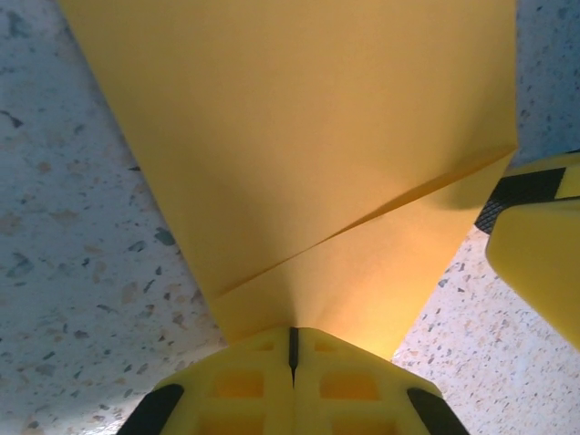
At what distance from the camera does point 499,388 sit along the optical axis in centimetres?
17.3

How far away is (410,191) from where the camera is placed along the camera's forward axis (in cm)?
9.6

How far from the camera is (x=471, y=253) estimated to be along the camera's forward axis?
5.08 inches

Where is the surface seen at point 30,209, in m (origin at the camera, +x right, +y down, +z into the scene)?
(-0.049, -0.002, 0.066)

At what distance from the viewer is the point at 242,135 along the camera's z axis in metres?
0.08

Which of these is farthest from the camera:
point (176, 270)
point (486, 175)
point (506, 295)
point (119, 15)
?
point (506, 295)

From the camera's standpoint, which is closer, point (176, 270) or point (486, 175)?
point (176, 270)

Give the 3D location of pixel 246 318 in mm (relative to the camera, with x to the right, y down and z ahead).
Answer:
(-11, 26, 90)

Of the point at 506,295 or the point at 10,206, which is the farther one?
the point at 506,295

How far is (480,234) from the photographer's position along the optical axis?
12.8cm

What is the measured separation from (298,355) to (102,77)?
66 millimetres

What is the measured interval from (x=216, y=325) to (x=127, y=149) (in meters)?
0.05

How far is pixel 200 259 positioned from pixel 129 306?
0.062ft

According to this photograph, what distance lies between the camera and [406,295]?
10.8 centimetres

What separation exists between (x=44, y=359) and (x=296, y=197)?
6.5 centimetres

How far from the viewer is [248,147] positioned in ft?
0.25

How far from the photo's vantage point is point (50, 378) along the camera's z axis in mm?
77

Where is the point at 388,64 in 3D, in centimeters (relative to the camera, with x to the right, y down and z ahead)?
(2.3, -3.6, 8.3)

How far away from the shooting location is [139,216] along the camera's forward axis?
0.246 feet

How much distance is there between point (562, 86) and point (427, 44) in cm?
7.2

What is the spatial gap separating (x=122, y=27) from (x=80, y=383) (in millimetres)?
76

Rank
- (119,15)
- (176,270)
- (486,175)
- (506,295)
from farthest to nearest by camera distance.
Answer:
(506,295), (486,175), (176,270), (119,15)

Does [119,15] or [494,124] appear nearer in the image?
[119,15]
